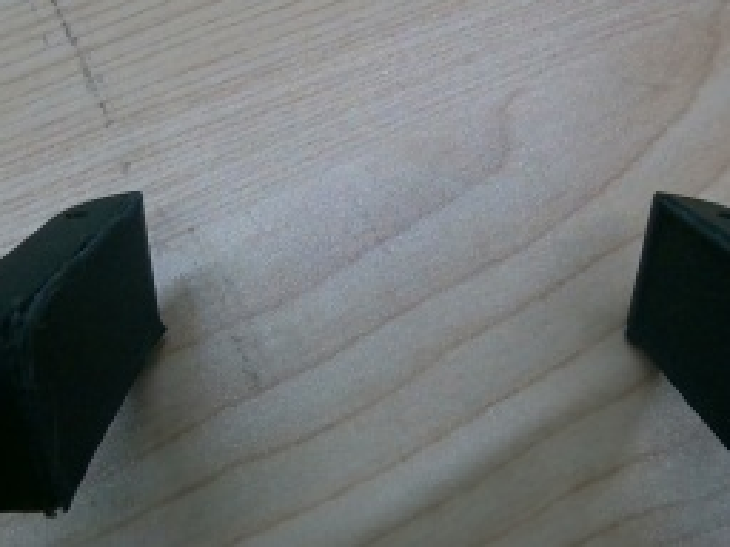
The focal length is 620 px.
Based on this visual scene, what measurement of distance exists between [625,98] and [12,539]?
0.13 metres

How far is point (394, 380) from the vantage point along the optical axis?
0.326 feet

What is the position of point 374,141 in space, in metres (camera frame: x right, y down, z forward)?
(0.002, -0.025, 0.116)

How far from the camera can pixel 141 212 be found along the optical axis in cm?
8.7

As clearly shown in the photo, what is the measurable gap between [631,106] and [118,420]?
109mm

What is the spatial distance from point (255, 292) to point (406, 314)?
0.084 ft

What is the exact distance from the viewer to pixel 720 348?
0.08 metres

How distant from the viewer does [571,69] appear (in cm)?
12.4

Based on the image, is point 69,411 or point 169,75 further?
point 169,75

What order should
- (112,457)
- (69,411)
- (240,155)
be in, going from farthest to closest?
(240,155)
(112,457)
(69,411)

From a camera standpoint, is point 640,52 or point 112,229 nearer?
point 112,229

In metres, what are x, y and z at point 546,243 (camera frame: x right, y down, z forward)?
(0.032, -0.005, 0.109)

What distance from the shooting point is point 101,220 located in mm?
80

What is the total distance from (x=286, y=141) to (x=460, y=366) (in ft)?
0.17

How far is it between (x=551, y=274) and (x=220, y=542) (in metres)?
0.07

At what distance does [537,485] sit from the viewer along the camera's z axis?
9.4cm

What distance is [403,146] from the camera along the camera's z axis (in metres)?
0.12

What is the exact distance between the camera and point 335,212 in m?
0.11

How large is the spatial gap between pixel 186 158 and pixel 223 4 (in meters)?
0.04

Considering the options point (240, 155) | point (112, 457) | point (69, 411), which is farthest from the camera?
point (240, 155)

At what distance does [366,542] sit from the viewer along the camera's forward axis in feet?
0.29

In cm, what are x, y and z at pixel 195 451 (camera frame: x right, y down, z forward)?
(-2.6, 2.7, 9.4)

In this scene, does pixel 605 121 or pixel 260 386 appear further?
pixel 605 121
